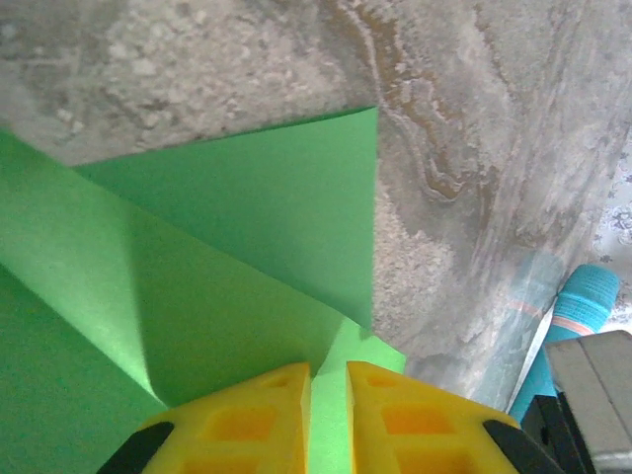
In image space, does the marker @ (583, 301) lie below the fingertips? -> No.
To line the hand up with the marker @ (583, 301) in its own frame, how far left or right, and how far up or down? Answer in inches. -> Move 9.5 in to the right and 5.4 in down.
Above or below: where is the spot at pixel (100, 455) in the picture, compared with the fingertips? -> The spot at pixel (100, 455) appears below the fingertips in the picture.
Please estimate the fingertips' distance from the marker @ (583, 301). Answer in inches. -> That's about 14.3 in.
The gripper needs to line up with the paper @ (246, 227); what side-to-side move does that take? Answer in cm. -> 1.6 cm to the left, more or less.
